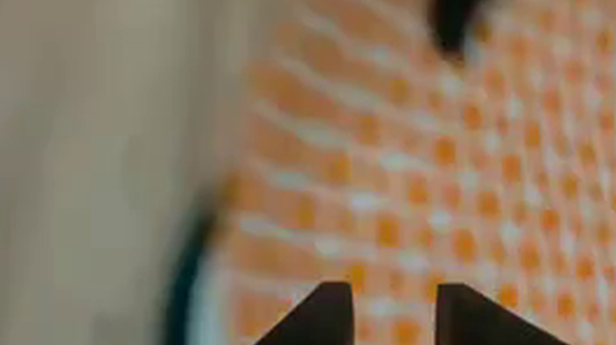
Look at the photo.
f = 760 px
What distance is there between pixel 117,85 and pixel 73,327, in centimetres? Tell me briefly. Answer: distance from pixel 117,85 to pixel 73,327 is roughly 13.6 centimetres
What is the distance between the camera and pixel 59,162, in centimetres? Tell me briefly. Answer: The distance between the lens and pixel 59,162 is 38.5 centimetres.
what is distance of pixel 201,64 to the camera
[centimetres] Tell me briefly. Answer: In this image, the depth of pixel 201,64 is roughly 40.8 centimetres.
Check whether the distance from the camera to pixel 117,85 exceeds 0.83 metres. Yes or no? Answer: No
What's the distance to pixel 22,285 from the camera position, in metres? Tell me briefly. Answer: The camera sees pixel 22,285 at a depth of 0.352 metres.
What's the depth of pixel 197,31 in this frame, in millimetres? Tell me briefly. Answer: In camera coordinates, pixel 197,31 has a depth of 421 millimetres.
